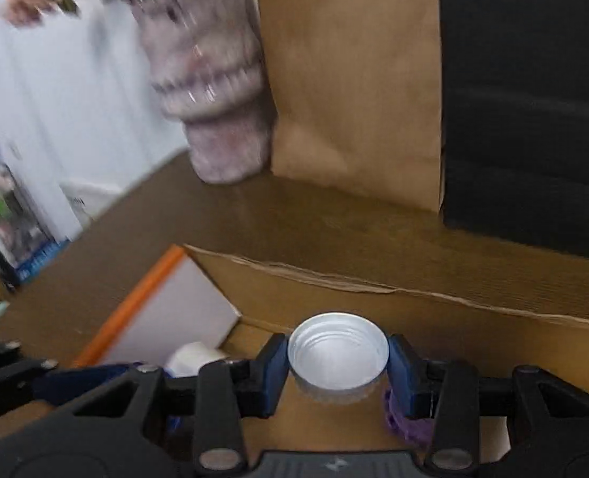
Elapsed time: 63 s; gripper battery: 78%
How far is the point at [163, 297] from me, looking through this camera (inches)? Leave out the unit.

9.6

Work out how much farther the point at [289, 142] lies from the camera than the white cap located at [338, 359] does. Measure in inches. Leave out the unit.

12.1

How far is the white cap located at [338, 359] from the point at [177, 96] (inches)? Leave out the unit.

14.3

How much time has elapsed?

63 seconds

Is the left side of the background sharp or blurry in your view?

The left side of the background looks blurry.

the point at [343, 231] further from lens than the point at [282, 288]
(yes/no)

yes

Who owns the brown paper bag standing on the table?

I can't tell who owns the bag from this photo.

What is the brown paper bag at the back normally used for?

It's normally used for carrying or holding things, such as groceries.

